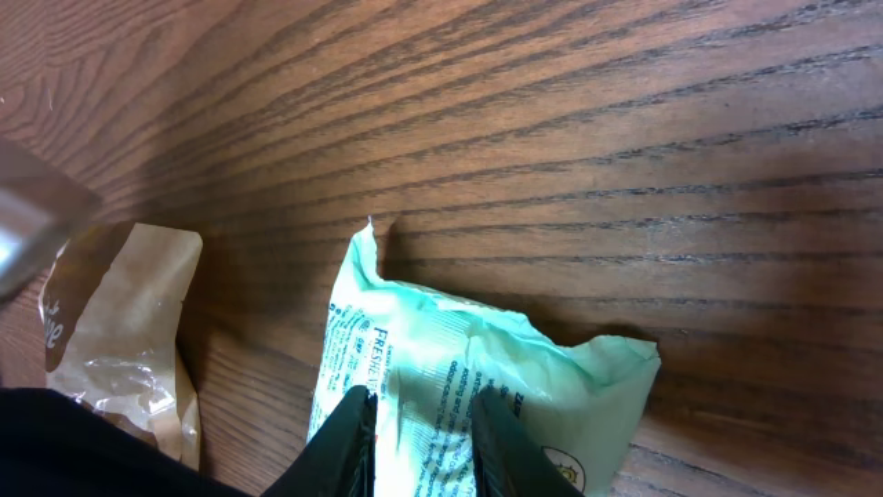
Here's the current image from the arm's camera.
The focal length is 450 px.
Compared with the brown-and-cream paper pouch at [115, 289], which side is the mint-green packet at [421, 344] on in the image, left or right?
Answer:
right
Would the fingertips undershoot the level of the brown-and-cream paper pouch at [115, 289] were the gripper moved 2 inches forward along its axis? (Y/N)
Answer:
Y.
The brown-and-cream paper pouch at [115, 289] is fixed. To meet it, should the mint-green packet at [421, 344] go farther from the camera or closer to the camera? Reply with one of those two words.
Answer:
farther
